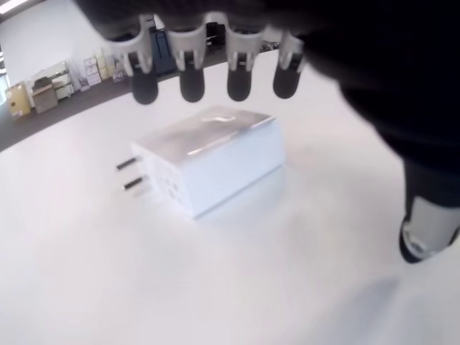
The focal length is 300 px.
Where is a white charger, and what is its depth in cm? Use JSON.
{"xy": [209, 166], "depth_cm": 12.7}
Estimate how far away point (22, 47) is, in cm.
384.8
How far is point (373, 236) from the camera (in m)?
0.105
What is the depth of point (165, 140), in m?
0.145
